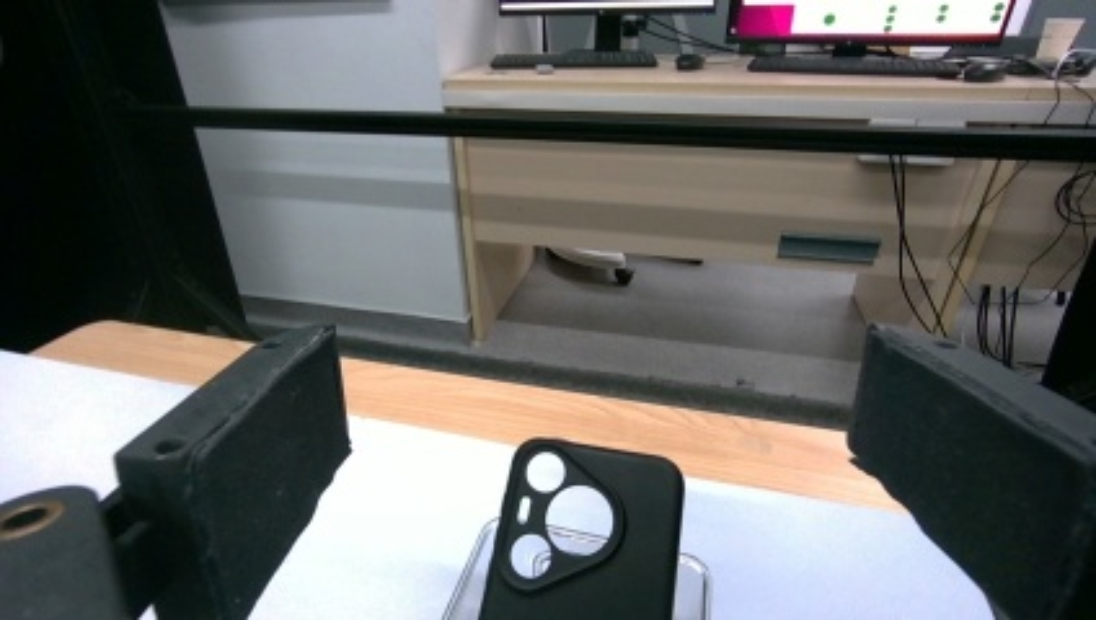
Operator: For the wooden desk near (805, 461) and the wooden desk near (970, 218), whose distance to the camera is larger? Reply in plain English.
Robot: From the camera's viewpoint, the farther of the wooden desk near (805, 461) and the wooden desk near (970, 218) is the wooden desk near (970, 218).
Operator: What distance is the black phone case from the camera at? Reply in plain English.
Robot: By my estimate, the black phone case is 226 mm from the camera.
